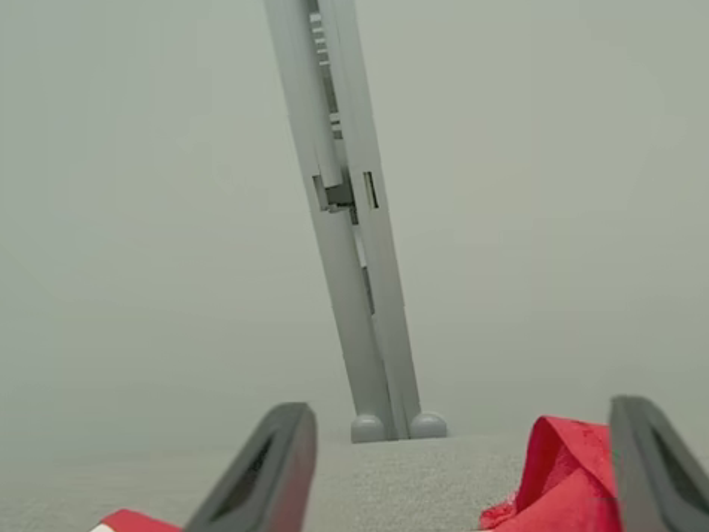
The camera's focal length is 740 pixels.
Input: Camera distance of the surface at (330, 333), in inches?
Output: Looks like 31.7 in.
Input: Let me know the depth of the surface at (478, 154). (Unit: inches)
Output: It's roughly 27.9 in from the lens.
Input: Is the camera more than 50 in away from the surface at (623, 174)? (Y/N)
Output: N
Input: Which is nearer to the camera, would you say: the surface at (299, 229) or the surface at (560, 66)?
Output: The closer one is the surface at (560, 66).
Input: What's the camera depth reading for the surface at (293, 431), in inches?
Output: That's 4.0 in.
